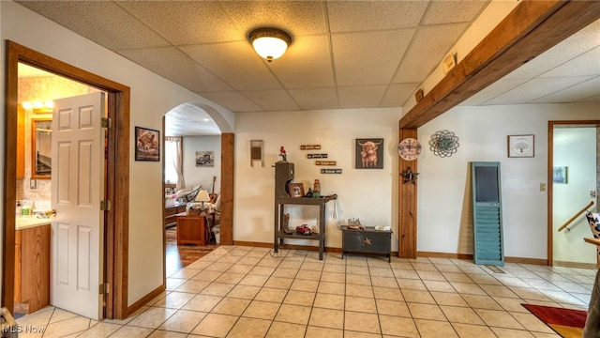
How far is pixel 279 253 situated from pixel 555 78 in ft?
13.8

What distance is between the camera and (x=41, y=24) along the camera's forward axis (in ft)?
5.51

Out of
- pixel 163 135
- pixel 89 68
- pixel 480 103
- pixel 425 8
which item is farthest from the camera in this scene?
pixel 480 103

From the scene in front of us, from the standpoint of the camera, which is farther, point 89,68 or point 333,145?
point 333,145

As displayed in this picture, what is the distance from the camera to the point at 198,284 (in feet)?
9.70

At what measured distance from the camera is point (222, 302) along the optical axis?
2.55 m

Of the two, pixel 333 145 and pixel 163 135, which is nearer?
pixel 163 135

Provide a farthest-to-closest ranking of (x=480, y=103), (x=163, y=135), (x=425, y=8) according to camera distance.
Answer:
(x=480, y=103), (x=163, y=135), (x=425, y=8)

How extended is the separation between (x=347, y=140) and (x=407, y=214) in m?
1.53

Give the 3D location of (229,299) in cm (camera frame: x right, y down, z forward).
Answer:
(-75, 139, 261)

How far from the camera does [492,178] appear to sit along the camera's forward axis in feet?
12.3

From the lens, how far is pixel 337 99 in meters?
3.69

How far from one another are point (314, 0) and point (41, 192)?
368cm

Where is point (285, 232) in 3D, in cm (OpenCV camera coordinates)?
(-24, 105, 409)

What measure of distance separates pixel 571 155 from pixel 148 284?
6145 millimetres

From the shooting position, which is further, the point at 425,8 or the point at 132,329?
the point at 132,329

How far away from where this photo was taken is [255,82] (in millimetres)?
2943

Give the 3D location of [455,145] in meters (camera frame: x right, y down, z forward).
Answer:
(2.45, -0.36, 3.89)

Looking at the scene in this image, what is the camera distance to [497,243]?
367cm

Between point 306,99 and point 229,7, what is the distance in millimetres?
2162

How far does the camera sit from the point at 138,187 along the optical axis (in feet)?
8.04

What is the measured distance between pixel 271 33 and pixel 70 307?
3.09 meters

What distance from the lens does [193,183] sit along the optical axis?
790 centimetres
